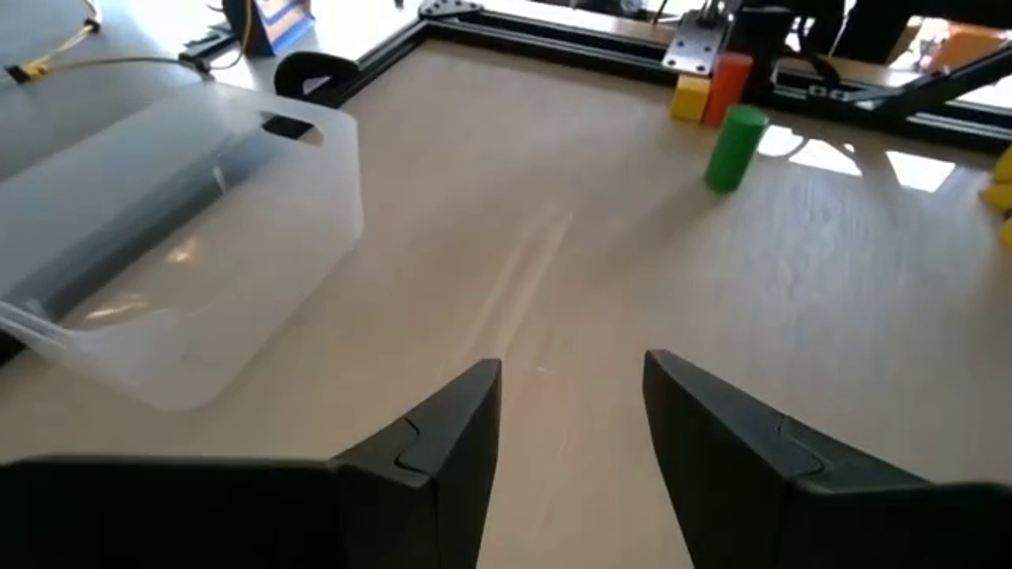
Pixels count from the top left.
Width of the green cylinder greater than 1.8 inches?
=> nope
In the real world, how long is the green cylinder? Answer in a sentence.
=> The longest side of the green cylinder is approximately 2.7 inches.
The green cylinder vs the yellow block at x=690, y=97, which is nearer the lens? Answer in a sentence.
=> Between the green cylinder and the yellow block at x=690, y=97, the lens is nearest to the green cylinder.
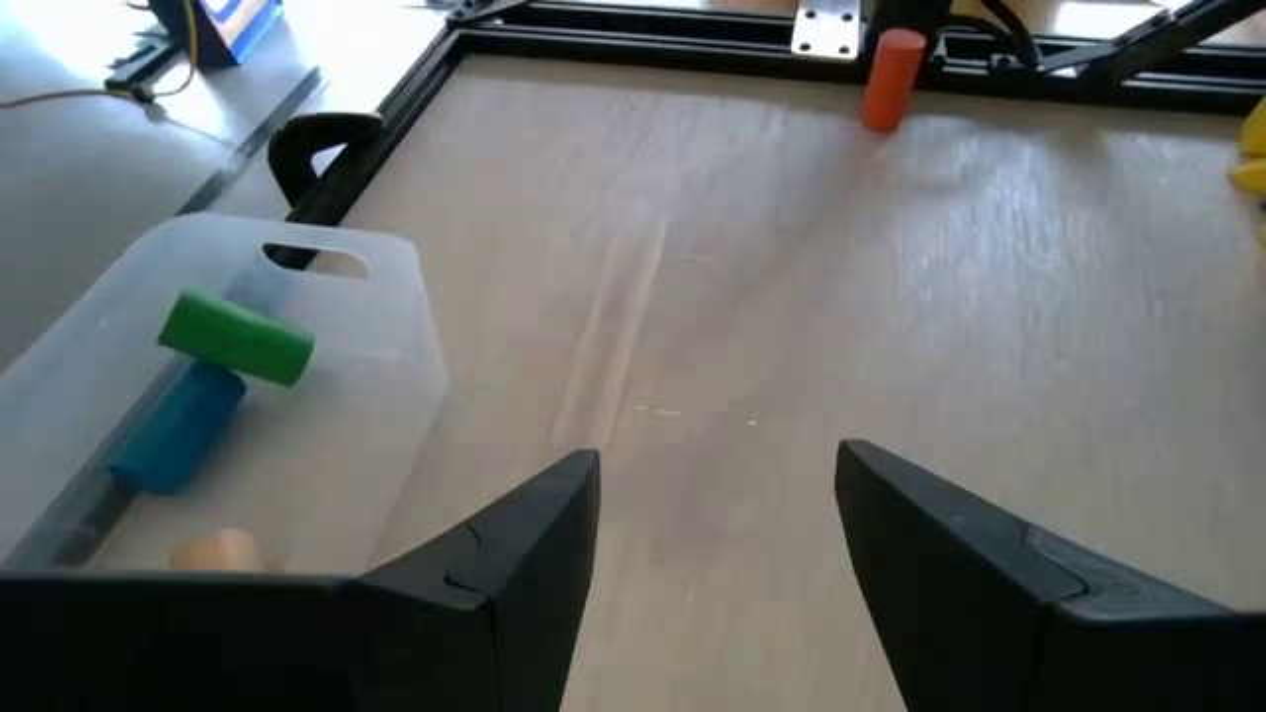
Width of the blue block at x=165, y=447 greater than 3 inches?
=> nope
